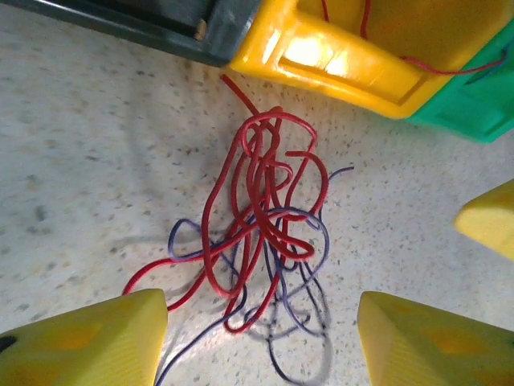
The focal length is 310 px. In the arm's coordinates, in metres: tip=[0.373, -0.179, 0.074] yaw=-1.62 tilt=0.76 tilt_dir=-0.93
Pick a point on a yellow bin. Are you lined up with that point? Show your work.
Yellow bin: pixel (291, 47)
Spot straight below the gripper: (184, 266)
Error right in the image ≈ 0.027 m
Error up in the image ≈ 0.088 m
Image right, in the arm's axes = (cos(yaw), sin(yaw)) = (cos(-1.62), sin(-1.62)) = (-0.049, -0.999)
Image up, in the arm's axes = (-sin(yaw), cos(yaw)) = (0.999, -0.049)
Move = error right × image right + error up × image up = 0.027 × (-0.049, -0.999) + 0.088 × (0.999, -0.049) = (0.087, -0.031) m
Goal = tip + move = (0.373, -0.179) + (0.087, -0.031) = (0.460, -0.210) m
Distance to move = √(0.087² + (-0.031)²) = 0.092 m
Lined up (within 0.02 m)? 0.092 ≥ 0.02, so no
